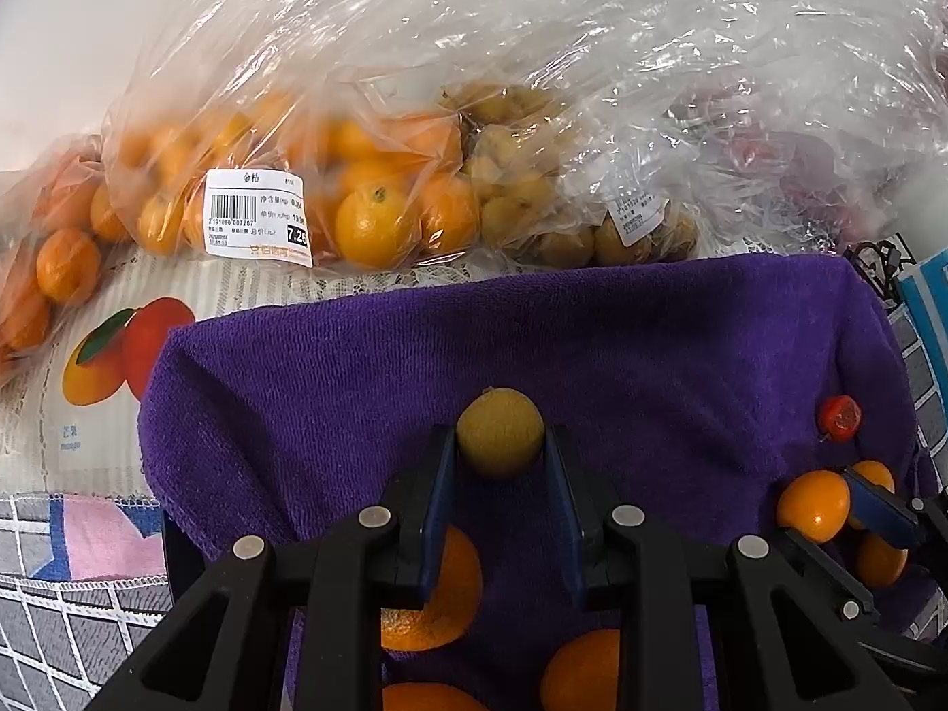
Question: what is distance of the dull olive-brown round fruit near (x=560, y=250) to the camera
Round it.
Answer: 16 cm

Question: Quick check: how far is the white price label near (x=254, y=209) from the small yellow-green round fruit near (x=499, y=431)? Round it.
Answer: 12 cm

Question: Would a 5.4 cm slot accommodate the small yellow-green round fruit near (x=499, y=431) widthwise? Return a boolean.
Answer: true

